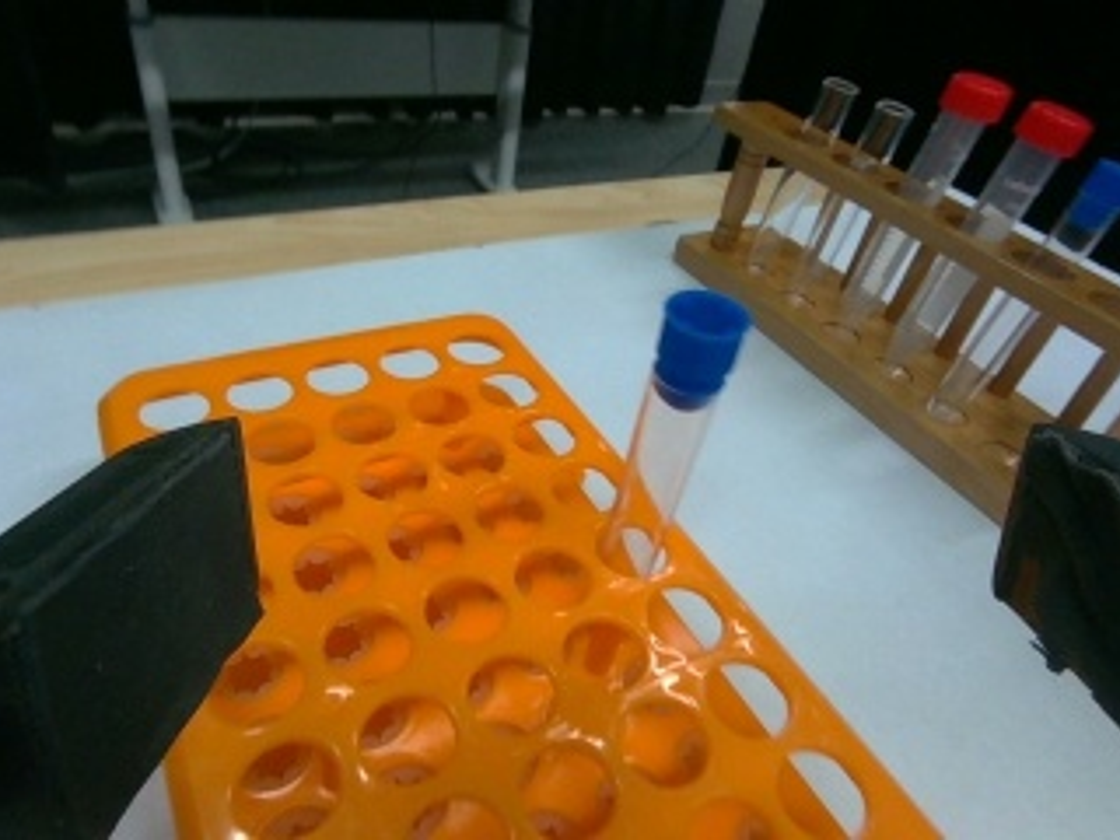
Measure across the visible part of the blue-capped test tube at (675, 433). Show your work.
Physical span ~ 1.4 cm
Endpoints: (639, 420), (702, 443)
Span in the image = sqrt((702 - 639)**2 + (443 - 420)**2) = 67 px
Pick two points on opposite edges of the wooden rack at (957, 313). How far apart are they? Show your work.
Physical span ~ 8.6 cm
Endpoints: (889, 433), (999, 242)
Span in the image = sqrt((999 - 889)**2 + (433 - 242)**2) = 220 px
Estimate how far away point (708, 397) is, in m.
0.150
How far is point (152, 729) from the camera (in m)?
0.069
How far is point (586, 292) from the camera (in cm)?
37.8
